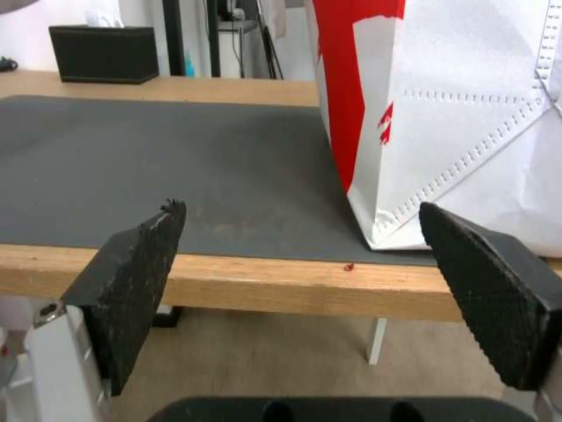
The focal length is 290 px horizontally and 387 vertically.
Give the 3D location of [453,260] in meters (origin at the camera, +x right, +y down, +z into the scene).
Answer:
(0.062, 0.014, 0.102)

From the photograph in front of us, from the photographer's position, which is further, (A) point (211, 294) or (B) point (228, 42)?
(B) point (228, 42)

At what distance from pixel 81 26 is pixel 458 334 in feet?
4.89

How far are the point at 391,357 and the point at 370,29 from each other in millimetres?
1081

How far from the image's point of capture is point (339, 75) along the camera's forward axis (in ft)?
0.81

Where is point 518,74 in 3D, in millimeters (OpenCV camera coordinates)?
(168, -72, 201)

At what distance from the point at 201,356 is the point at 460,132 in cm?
107.1

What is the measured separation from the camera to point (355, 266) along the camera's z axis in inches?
9.96

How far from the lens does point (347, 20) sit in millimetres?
224

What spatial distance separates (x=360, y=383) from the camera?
3.325 feet

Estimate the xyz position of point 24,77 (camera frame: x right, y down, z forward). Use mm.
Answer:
(-678, -258, 740)

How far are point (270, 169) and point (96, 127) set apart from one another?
0.31m

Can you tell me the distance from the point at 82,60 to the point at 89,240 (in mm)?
604

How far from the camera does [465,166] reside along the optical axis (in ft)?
0.74

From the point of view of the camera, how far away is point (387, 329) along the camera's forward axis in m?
1.18

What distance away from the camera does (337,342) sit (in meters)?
1.12

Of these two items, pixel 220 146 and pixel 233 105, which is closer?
pixel 220 146

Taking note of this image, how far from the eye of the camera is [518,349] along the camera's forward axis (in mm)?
76

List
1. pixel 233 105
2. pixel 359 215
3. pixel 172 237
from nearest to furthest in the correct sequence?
pixel 172 237 < pixel 359 215 < pixel 233 105

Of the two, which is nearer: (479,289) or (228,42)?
(479,289)

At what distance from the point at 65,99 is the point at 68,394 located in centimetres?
68.7

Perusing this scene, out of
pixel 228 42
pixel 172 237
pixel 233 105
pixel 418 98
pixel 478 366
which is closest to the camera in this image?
pixel 172 237

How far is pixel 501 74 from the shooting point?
0.20 meters
